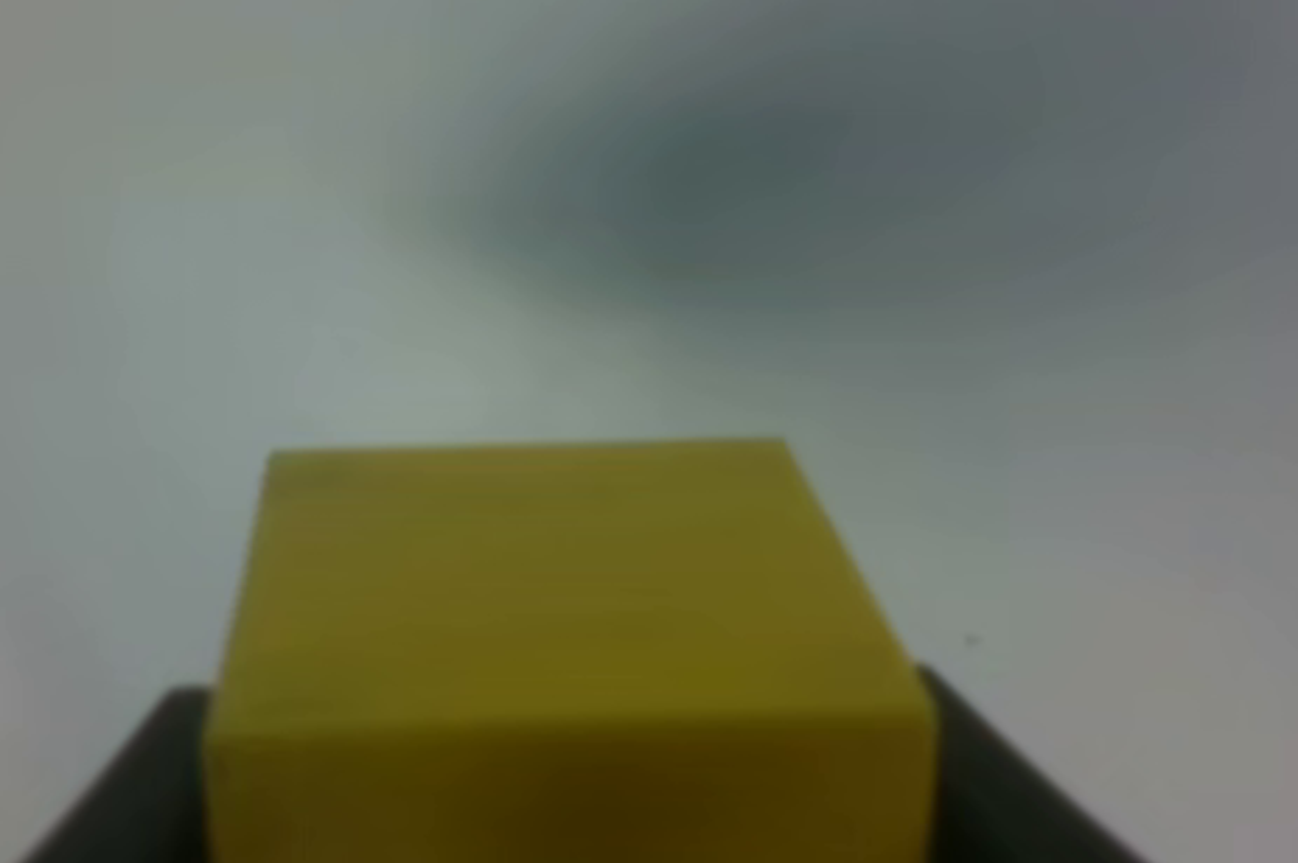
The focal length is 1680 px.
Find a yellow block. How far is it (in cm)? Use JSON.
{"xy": [598, 819], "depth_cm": 9.8}
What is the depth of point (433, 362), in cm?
21.1
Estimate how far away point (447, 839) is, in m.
0.098
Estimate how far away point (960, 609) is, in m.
0.206
